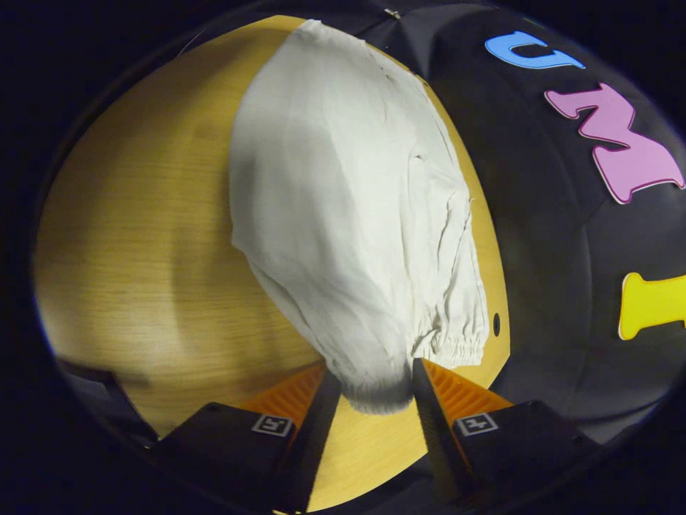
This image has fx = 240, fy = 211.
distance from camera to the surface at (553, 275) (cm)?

33.6 cm

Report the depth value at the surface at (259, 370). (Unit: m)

0.104 m

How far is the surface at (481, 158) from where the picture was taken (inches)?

18.9 in

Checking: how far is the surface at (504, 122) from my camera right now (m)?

0.375 m

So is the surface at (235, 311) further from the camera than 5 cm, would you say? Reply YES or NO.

YES

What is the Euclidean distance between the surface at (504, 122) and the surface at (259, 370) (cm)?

69.8 cm

